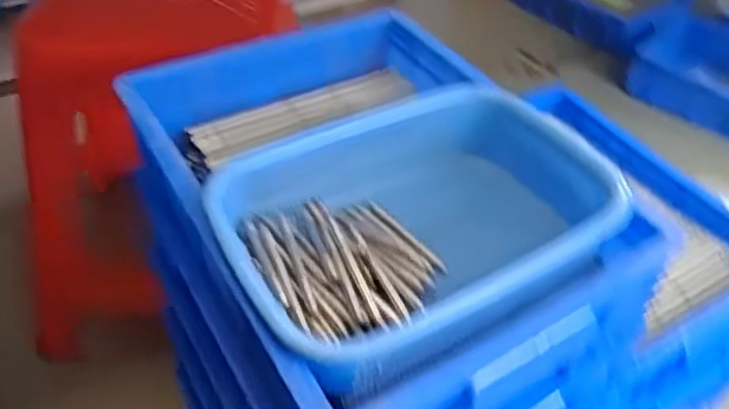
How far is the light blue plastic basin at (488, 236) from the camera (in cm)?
54.0
